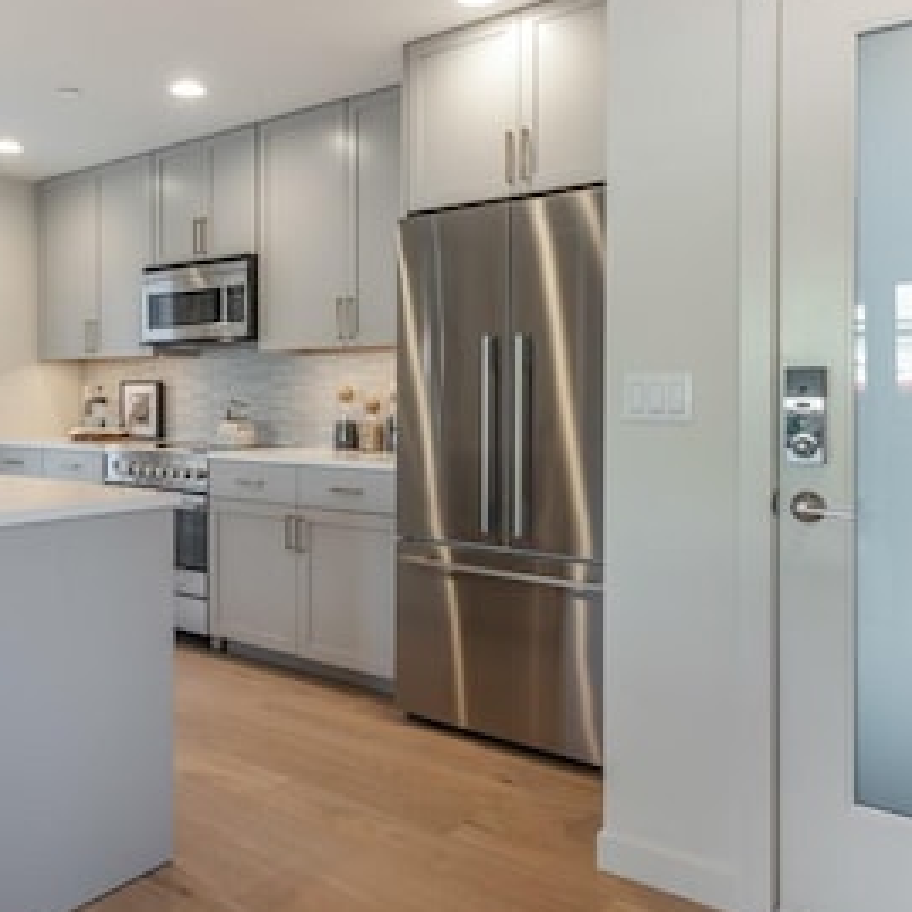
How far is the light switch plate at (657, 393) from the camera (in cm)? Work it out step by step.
Edge pixels: (621, 396), (693, 396)
Real span ~ 17.0 cm
Span in pixels = 693 - 621 = 72 px
Focal length ~ 940 px
Distance from the camera = focal length * real span / span in pixels = 940 * 17.0 / 72 = 221.9 cm
